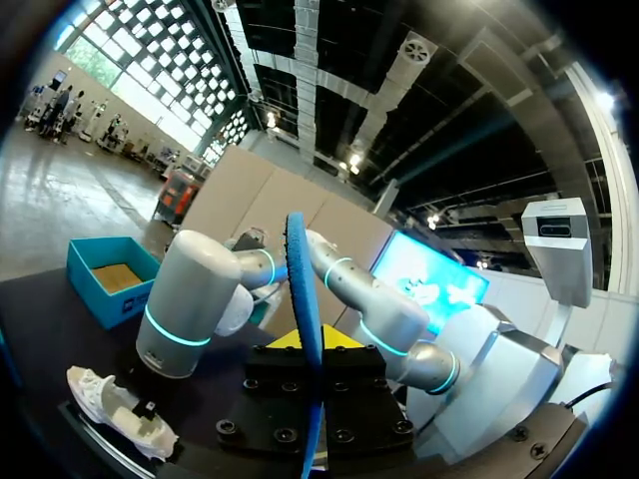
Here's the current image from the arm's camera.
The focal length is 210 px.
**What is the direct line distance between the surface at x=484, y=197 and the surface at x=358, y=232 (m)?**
5.13

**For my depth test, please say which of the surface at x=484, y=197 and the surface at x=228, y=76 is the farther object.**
surface at x=228, y=76

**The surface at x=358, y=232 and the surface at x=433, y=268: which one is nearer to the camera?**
surface at x=433, y=268

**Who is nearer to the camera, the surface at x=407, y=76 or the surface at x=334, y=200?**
surface at x=334, y=200

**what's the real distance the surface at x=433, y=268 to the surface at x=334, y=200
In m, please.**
1.27

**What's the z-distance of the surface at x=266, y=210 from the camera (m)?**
2.44

